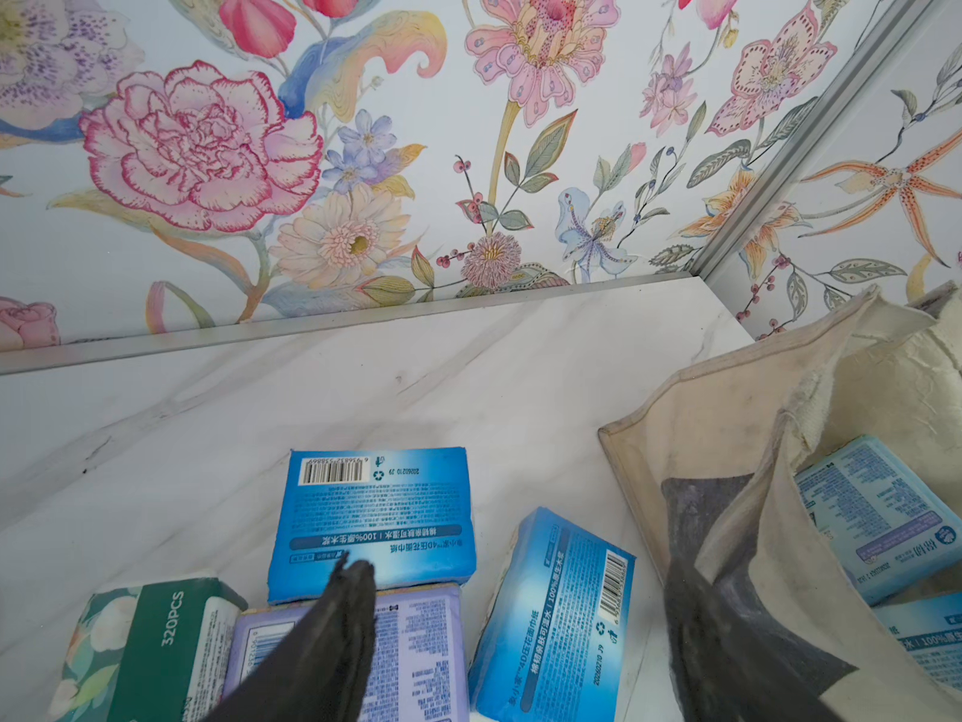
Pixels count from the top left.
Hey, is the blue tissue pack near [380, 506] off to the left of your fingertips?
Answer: yes
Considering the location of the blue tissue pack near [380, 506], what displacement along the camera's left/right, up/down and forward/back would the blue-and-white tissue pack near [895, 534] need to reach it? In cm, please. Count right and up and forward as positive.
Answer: [-39.8, 3.3, -3.4]
